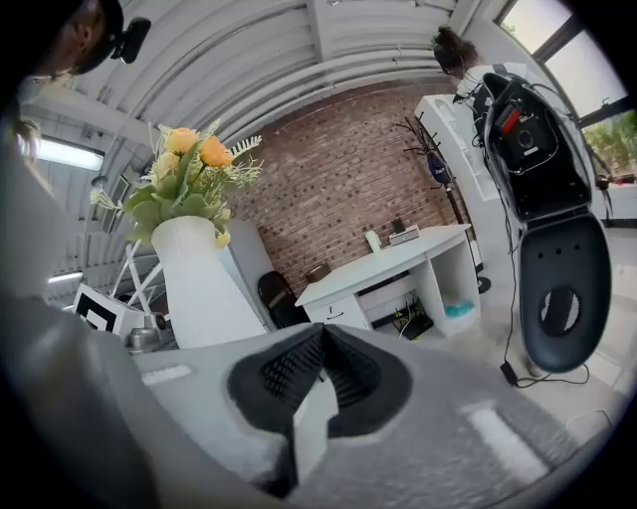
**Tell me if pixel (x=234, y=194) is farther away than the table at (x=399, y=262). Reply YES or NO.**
YES

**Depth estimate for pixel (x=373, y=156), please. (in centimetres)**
approx. 132.5cm

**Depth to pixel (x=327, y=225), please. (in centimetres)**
approx. 144.0cm

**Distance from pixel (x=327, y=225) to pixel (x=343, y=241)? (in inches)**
approx. 8.6in

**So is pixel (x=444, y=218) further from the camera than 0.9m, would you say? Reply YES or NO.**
YES

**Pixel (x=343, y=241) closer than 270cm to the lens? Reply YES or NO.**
YES

